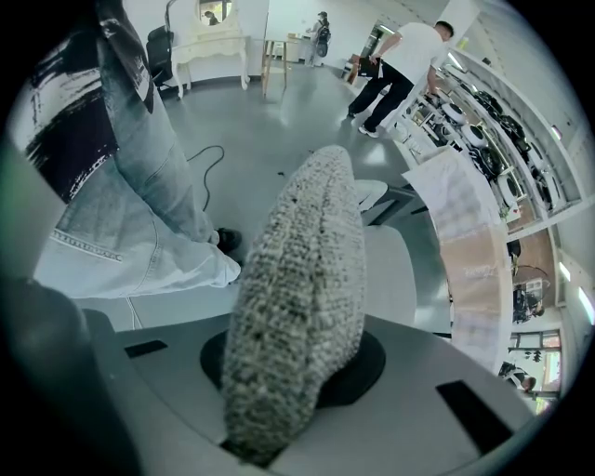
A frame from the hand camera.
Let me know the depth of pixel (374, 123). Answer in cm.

128 cm.

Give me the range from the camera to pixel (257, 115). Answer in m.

1.18 m.

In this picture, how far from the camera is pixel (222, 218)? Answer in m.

It's roughly 0.82 m from the lens.

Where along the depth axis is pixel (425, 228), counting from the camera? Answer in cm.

124 cm from the camera.

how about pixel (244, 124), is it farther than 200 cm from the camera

No.

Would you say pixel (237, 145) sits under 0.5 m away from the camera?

No.

